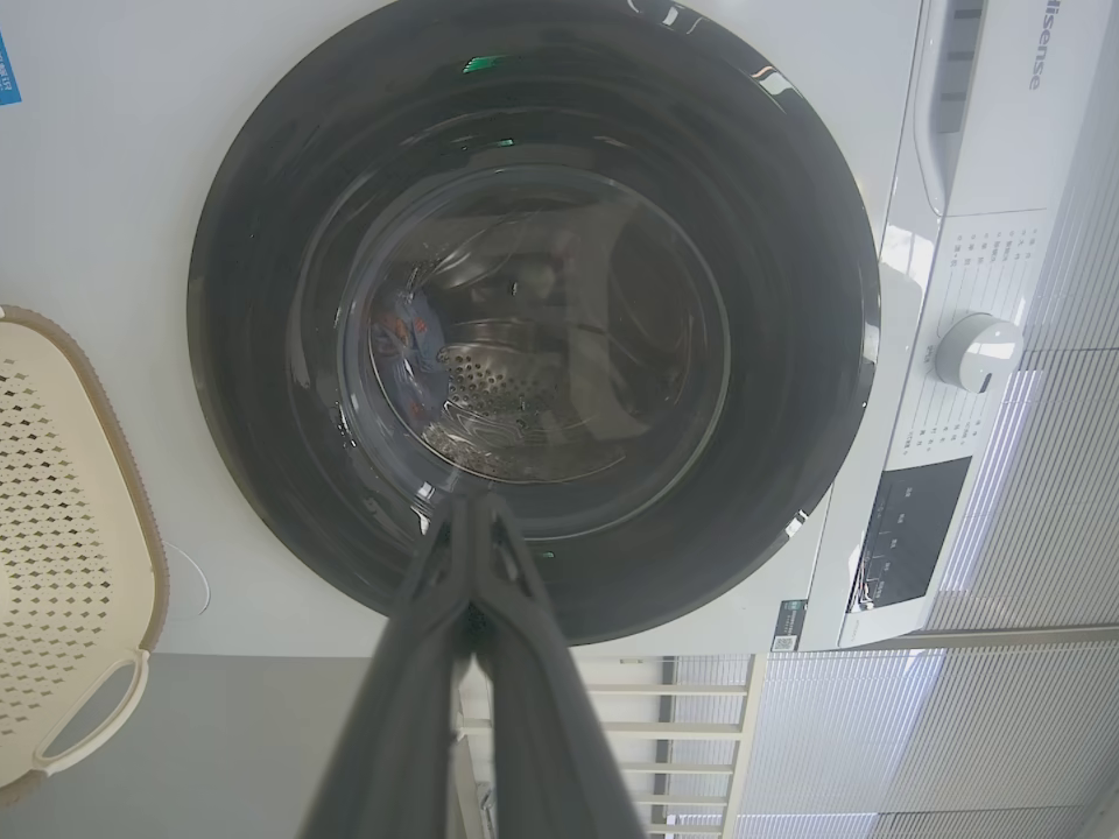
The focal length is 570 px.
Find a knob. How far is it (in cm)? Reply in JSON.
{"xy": [977, 357], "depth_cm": 39.8}
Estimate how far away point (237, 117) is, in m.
0.367
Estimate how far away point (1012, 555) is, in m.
0.681
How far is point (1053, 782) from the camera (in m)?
0.934
